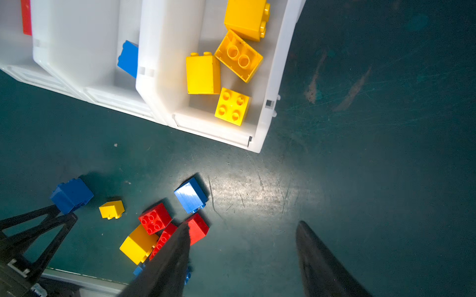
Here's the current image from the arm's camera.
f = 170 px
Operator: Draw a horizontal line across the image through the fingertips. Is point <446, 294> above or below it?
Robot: below
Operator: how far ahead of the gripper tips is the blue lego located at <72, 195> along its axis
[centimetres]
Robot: 14.0cm
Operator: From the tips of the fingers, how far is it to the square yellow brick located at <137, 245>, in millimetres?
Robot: 244mm
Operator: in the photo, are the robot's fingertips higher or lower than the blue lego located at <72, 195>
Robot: lower
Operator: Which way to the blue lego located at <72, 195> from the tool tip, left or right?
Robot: left
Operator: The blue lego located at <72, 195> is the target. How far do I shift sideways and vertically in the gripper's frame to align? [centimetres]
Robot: left by 26.7cm; down by 10.1cm
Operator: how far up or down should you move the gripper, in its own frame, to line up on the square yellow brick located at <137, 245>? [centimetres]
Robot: down by 15.9cm
